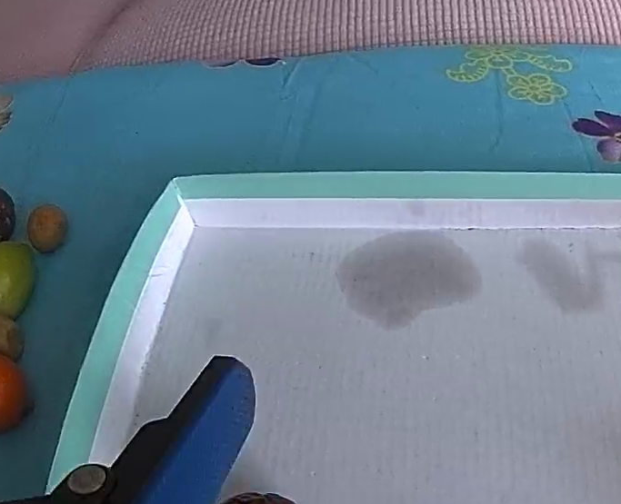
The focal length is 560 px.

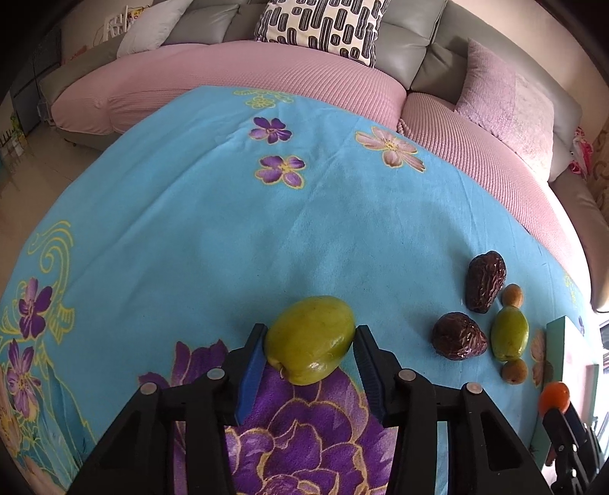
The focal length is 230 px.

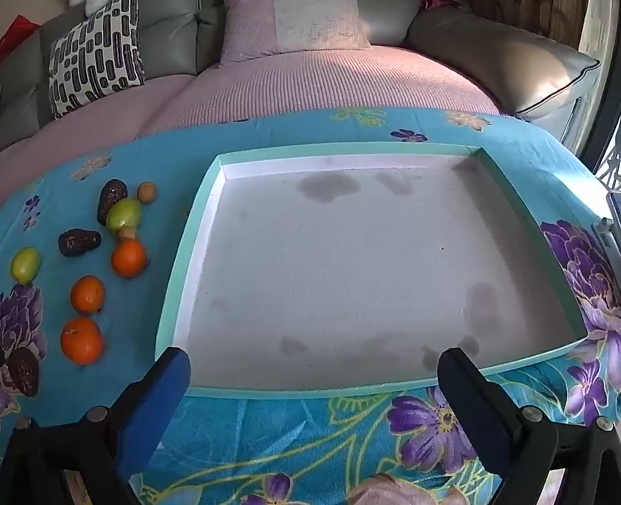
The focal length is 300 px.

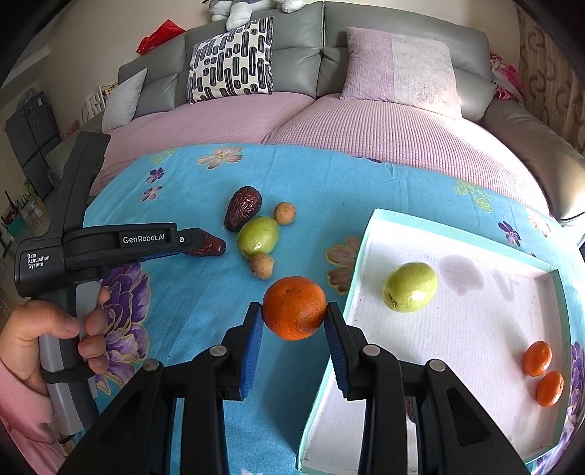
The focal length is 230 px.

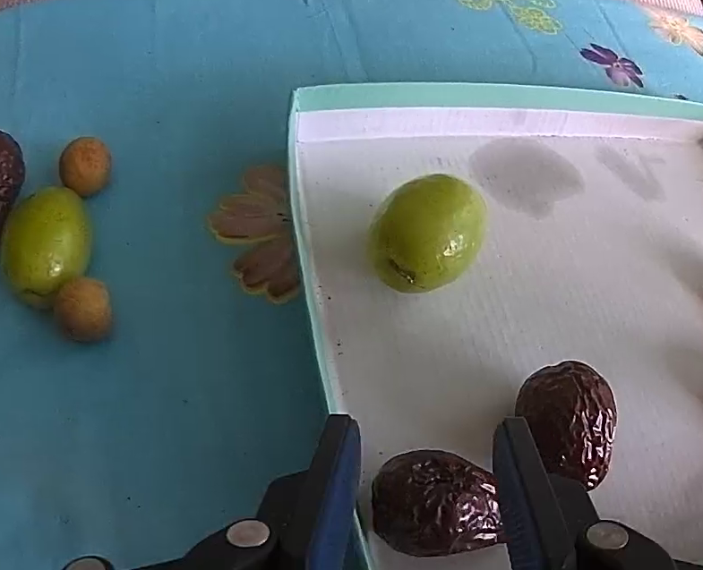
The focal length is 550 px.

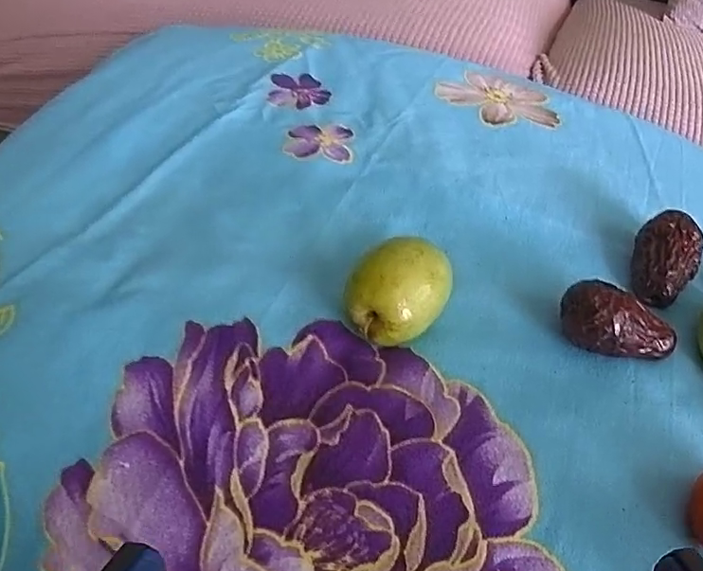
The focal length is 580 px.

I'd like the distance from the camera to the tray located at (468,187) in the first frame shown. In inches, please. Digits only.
9.3
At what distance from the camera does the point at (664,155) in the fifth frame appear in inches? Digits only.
11.1
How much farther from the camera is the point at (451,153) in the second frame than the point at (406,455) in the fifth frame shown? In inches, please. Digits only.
5.8
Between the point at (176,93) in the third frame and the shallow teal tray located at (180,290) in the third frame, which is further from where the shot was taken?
point at (176,93) in the third frame
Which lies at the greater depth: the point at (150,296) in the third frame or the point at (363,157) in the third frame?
point at (363,157) in the third frame
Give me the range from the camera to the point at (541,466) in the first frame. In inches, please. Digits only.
6.8
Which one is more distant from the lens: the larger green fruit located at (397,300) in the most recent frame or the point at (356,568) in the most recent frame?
larger green fruit located at (397,300) in the most recent frame
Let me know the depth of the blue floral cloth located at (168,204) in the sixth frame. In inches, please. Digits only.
11.1
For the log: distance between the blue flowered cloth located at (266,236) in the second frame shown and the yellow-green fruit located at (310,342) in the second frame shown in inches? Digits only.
3.1
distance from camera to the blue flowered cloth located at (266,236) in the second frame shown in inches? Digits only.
5.8
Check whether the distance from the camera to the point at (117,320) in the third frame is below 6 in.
nope
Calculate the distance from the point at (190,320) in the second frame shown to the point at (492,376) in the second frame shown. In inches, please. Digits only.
8.9
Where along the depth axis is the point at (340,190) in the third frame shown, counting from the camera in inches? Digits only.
11.4
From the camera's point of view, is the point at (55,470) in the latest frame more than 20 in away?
nope
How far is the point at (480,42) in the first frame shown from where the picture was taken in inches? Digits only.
15.4
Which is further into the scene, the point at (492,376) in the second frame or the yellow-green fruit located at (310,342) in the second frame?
point at (492,376) in the second frame
